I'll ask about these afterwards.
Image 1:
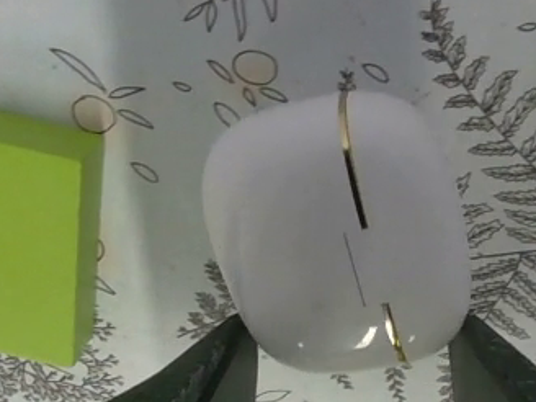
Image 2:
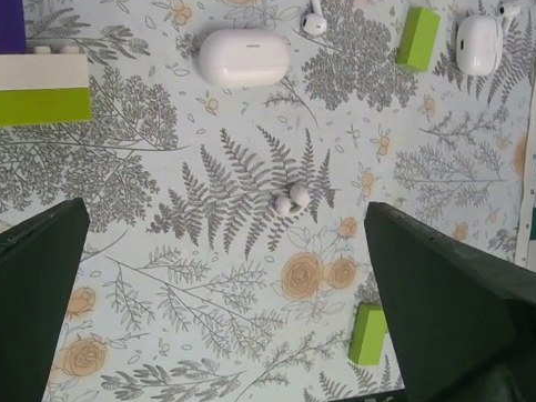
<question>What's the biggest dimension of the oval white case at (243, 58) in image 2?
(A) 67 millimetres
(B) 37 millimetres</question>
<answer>A</answer>
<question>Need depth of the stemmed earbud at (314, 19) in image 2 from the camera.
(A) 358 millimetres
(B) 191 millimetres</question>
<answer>A</answer>
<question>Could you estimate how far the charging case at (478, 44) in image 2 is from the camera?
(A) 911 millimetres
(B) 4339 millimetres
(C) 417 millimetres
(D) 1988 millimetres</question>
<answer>C</answer>
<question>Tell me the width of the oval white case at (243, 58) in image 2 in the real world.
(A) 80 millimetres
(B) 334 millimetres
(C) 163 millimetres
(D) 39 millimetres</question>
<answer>D</answer>
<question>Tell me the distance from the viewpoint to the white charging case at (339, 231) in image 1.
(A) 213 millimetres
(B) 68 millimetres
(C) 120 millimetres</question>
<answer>C</answer>
